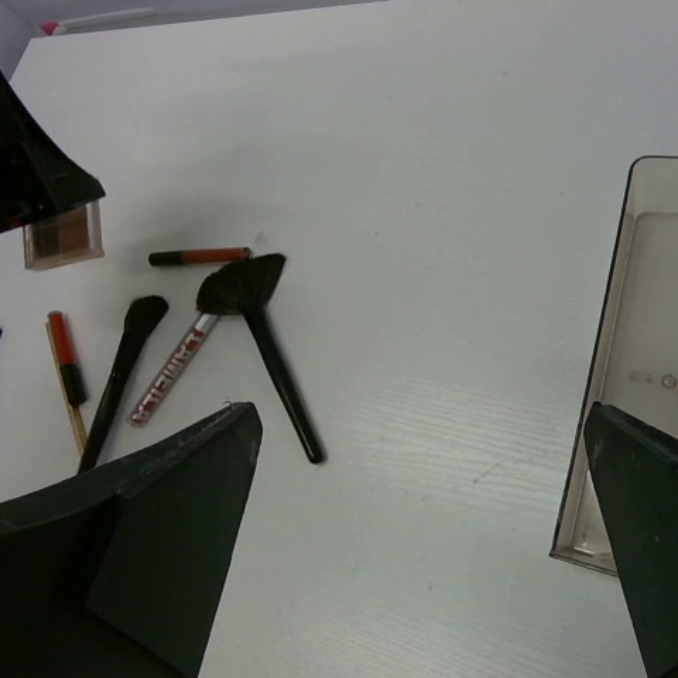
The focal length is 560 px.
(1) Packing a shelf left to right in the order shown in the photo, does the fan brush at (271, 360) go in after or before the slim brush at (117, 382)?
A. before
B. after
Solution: B
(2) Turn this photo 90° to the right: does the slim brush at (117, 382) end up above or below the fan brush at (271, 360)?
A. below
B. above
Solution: B
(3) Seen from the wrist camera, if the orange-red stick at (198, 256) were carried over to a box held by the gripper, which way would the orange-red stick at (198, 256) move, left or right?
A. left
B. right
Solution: B
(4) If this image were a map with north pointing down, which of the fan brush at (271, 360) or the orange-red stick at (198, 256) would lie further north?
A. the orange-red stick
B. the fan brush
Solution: B
